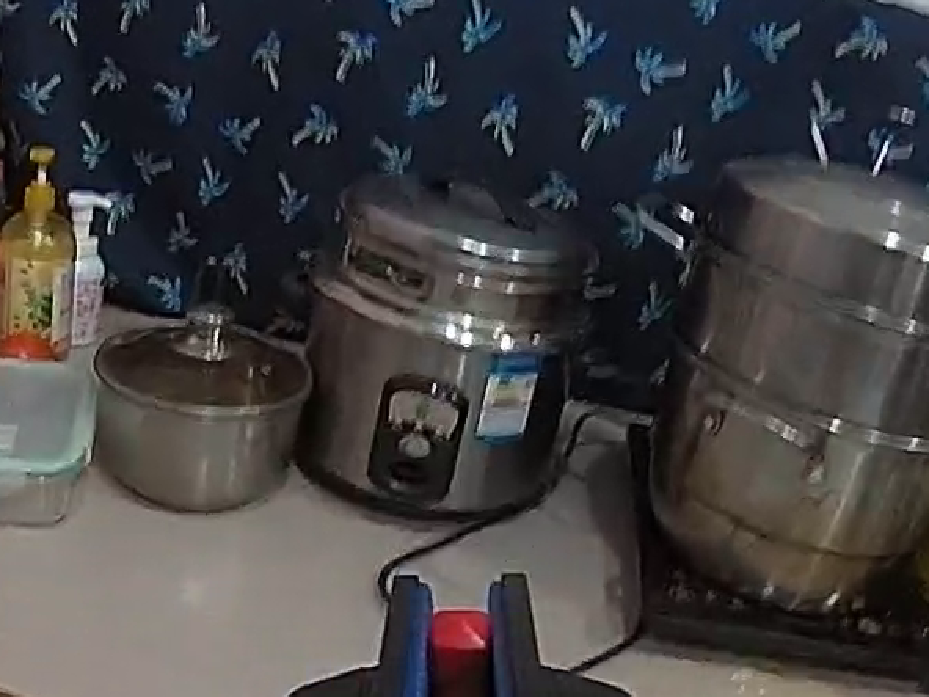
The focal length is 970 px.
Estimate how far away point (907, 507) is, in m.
0.677
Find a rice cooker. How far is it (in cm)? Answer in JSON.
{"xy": [452, 299], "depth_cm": 76.4}
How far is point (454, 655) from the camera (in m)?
0.105
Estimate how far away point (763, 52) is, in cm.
91.8
